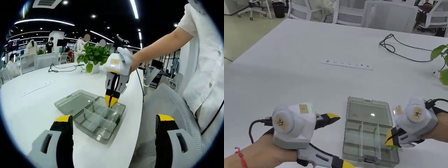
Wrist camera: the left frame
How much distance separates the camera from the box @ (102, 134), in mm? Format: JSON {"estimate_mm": 180}
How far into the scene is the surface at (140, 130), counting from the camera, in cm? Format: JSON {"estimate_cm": 22.1}
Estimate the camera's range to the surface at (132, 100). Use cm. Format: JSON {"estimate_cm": 39.2}
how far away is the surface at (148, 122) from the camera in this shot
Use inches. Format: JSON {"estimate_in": 9.4}
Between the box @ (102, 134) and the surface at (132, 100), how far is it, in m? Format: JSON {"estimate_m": 0.259}
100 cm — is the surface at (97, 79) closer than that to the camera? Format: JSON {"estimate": true}
